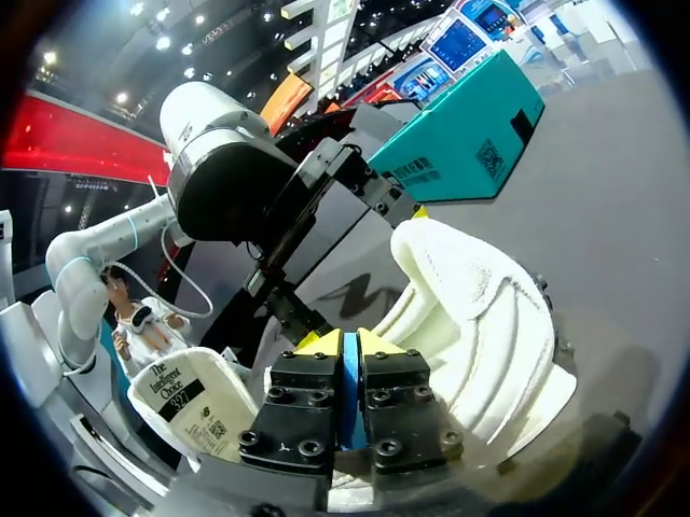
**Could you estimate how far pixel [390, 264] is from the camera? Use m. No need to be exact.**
0.38

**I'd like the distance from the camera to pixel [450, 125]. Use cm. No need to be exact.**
23

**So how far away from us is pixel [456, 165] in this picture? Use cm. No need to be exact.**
27

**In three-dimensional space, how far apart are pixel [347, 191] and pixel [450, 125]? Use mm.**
2341

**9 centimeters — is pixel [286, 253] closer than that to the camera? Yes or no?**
no

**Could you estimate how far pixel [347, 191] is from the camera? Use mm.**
2513

